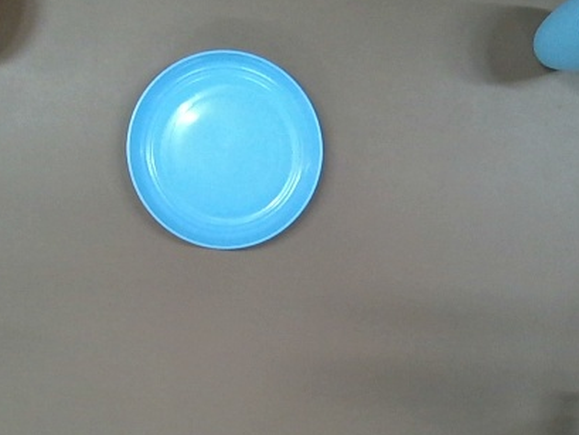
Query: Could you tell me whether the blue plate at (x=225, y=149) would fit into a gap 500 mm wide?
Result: yes
